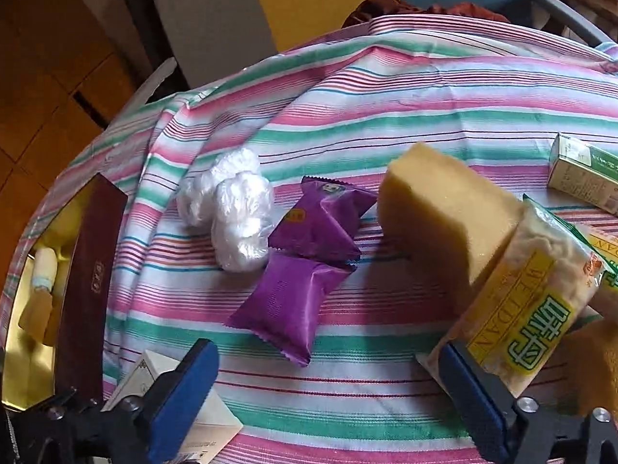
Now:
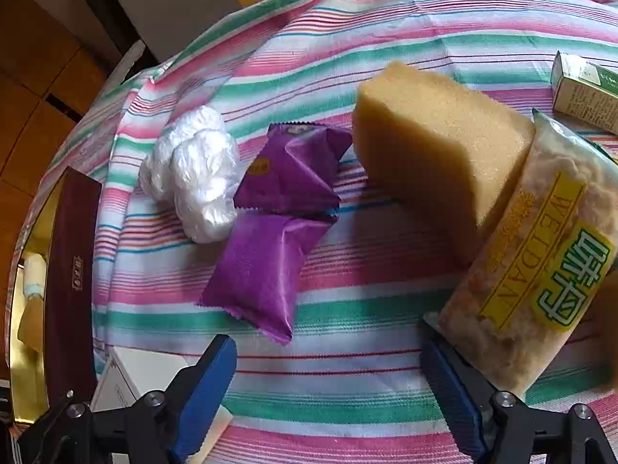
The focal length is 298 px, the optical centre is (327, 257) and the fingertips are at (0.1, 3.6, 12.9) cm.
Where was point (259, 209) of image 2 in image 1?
[289, 251]
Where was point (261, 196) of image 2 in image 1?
[293, 240]
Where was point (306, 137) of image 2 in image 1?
[337, 196]
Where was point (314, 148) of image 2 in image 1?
[343, 206]
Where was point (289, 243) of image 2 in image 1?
[315, 284]
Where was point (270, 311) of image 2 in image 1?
[294, 338]
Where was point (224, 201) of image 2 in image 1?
[258, 239]
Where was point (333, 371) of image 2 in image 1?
[339, 393]
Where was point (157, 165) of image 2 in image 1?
[197, 195]
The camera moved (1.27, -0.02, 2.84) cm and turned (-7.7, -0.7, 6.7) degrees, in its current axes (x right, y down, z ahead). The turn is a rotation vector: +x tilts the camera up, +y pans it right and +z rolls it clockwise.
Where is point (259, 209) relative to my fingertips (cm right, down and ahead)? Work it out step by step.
Match in image 1: (289, 251)
Lens distortion: too large to triangulate
Depth ≈ 14.4 cm
Right of the camera = (x − centre x) × depth ÷ focal length = (259 − 327) × 14.4 ÷ 298 = -3.3 cm
Down from the camera = (y − centre y) × depth ÷ focal length = (209 − 257) × 14.4 ÷ 298 = -2.3 cm
Offset = (right, down, depth) − fingertips = (-3.3, -2.3, 14.4) − (0.1, 3.6, 12.9) = (-3.4, -5.9, 1.5) cm
Between the fingers? no
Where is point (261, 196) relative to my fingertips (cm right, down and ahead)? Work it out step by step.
Match in image 1: (293, 240)
Lens distortion: too large to triangulate
Depth ≈ 14.1 cm
Right of the camera ≈ -3.3 cm
Down from the camera ≈ -3.0 cm
Offset = (right, down, depth) − fingertips = (-3.3, -3.0, 14.1) − (0.1, 3.6, 12.9) = (-3.4, -6.6, 1.2) cm
Between the fingers? no
